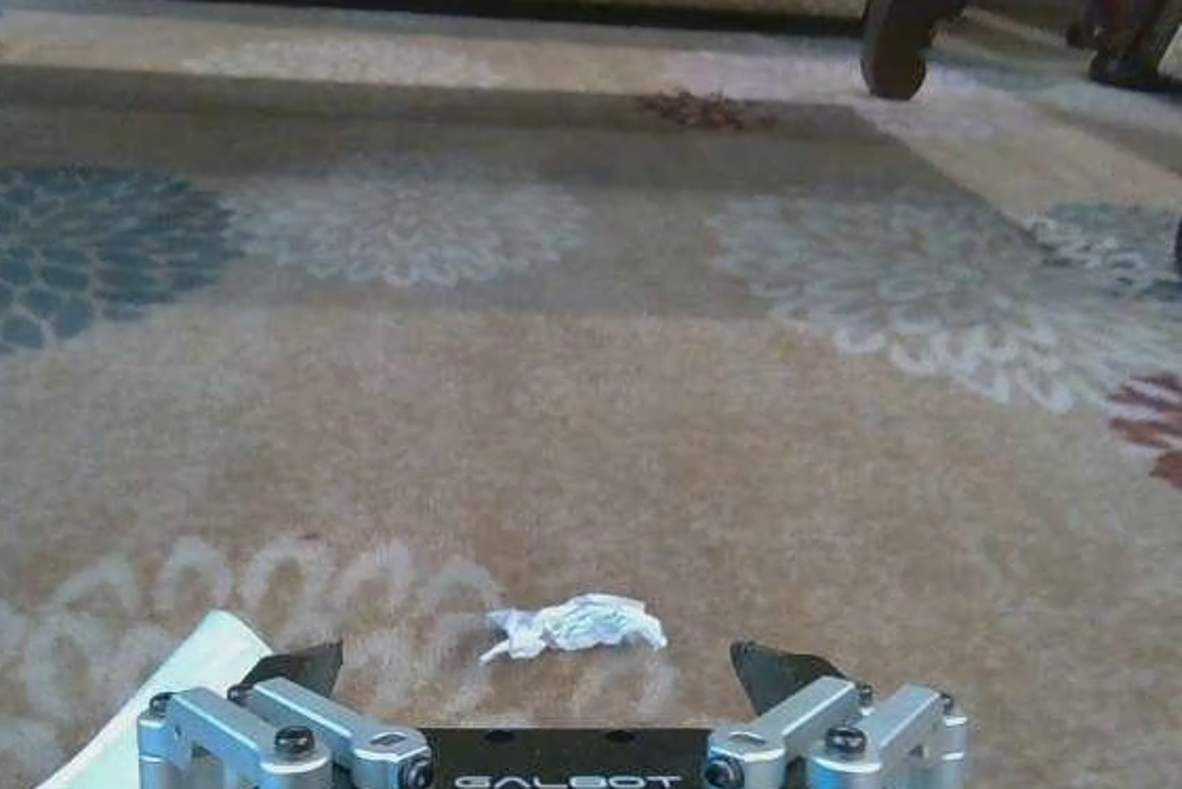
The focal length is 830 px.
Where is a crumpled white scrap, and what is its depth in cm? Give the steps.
Position in the image: (575, 628)
Edges: (501, 630), (656, 619)
Size in the image = √((656 − 501)² + (630 − 619)²) = 155 px
Actual size ≈ 6.8 cm
Distance from the camera = focal length × actual size / size in the image = 830 × 6.8 / 155 = 36.4 cm
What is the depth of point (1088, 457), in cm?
51.0
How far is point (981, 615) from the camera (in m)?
0.397
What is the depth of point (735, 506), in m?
0.452
